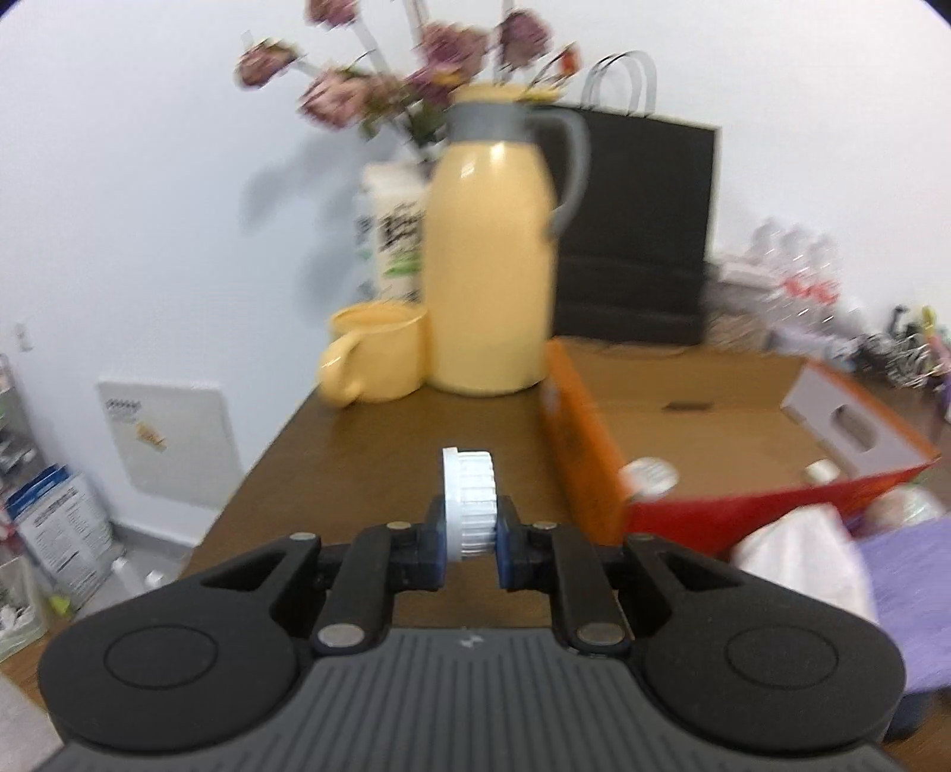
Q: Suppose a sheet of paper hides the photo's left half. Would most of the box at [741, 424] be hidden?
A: No.
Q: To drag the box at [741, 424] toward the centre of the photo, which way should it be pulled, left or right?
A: Left.
